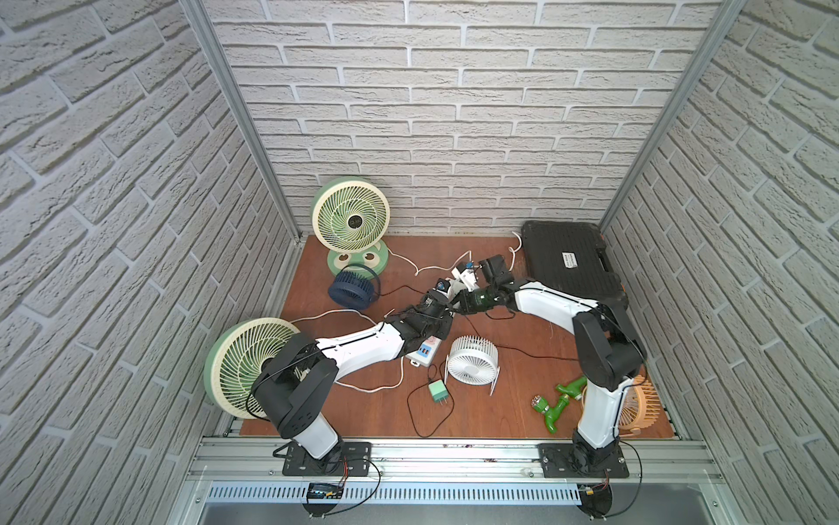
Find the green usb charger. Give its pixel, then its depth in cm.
(438, 386), 85.0 cm
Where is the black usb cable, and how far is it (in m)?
(428, 384), 0.849 m
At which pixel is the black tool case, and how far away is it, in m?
(573, 254), 1.077 m
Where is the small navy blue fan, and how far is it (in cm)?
(348, 290), 92.2 cm
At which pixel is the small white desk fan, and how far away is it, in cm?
(473, 359), 78.7 cm
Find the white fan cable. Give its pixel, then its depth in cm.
(313, 314), 101.0 cm
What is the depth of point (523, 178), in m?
1.074
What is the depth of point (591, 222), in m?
1.199
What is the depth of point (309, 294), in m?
1.060
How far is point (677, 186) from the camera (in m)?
0.871
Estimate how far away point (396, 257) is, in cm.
114.6
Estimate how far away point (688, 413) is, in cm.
83.6
